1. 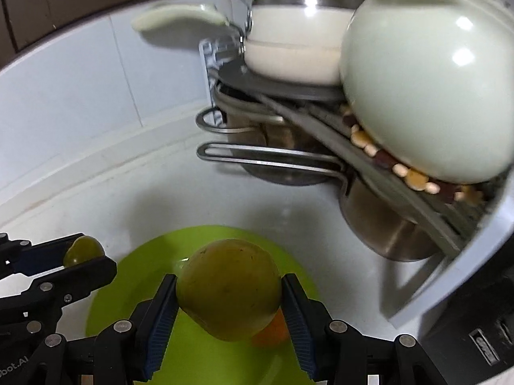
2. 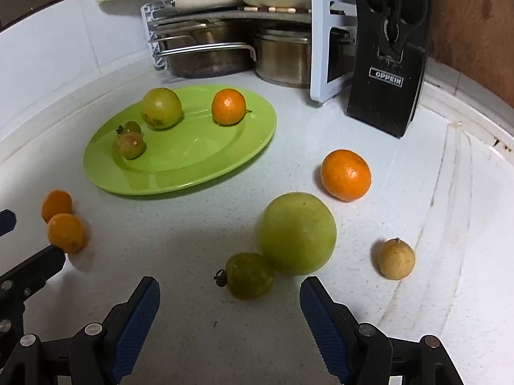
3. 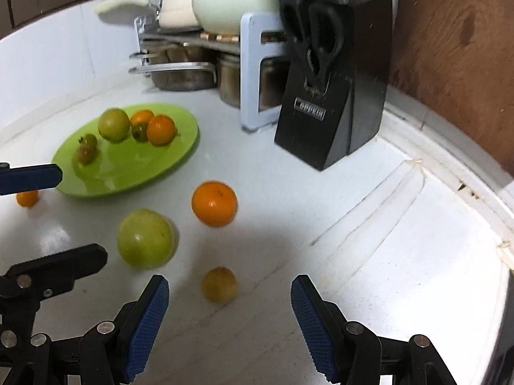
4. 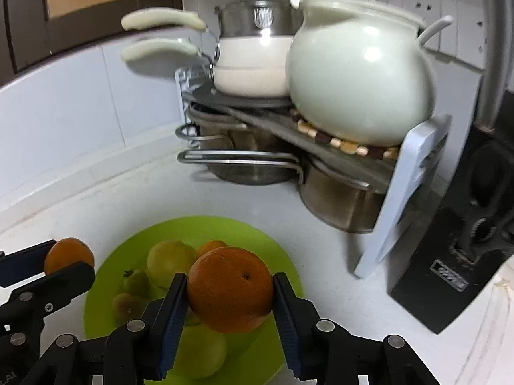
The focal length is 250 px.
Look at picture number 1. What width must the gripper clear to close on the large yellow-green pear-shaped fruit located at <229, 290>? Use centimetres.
About 4.6 cm.

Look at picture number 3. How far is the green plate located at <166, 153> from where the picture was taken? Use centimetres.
About 28.6 cm.

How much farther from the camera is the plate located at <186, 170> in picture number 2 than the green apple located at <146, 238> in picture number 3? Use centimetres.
3.1 cm.

